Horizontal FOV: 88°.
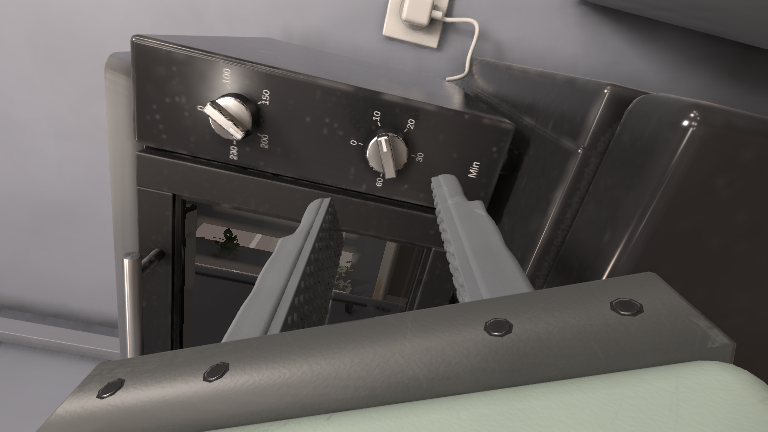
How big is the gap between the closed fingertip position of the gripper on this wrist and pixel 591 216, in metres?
0.113

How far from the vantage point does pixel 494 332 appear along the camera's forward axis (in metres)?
0.065

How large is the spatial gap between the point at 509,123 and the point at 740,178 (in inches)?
5.55

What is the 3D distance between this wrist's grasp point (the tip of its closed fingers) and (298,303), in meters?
0.083

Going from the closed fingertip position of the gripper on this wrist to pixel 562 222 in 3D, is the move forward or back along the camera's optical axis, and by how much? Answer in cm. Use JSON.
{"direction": "forward", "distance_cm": 6.4}

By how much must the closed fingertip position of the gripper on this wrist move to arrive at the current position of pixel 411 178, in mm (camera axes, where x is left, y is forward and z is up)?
(-20, 116, 26)

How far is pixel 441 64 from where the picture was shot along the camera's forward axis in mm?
606

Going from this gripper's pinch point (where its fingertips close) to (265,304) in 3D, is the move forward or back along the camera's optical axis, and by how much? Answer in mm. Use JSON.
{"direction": "back", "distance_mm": 78}

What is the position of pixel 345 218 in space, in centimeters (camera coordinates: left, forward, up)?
(3.0, 31.3, -0.2)

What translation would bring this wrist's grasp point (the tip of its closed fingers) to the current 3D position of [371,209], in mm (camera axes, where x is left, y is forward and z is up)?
(11, 124, 3)

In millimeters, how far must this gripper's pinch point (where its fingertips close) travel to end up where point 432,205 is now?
130

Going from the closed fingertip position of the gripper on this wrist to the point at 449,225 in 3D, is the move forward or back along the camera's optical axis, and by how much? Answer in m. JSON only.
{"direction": "back", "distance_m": 0.055}

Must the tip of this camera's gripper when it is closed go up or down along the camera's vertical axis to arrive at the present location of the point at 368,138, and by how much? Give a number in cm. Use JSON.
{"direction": "up", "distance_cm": 5.4}

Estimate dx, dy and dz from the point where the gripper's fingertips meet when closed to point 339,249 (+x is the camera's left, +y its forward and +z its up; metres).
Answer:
(0.021, -0.007, -0.018)

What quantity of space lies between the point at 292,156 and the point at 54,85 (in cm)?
58.0

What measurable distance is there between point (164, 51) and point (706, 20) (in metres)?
0.620

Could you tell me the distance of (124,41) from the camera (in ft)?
1.960

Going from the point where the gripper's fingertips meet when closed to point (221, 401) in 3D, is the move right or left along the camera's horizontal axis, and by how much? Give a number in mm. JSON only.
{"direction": "left", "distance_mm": 27}

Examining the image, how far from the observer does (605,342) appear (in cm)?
5.9

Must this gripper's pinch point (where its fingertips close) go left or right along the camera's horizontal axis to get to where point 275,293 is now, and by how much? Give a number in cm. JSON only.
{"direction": "left", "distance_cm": 3.2}
